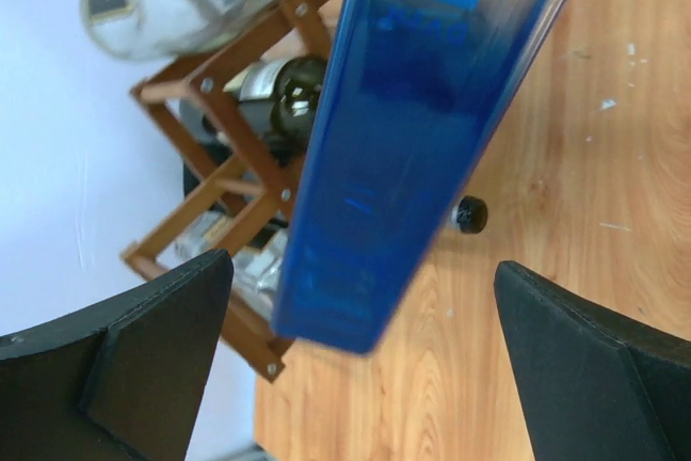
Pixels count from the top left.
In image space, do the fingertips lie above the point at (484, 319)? yes
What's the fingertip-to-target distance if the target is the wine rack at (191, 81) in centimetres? approximately 22.6 centimeters
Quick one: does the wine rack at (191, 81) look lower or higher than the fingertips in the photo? higher
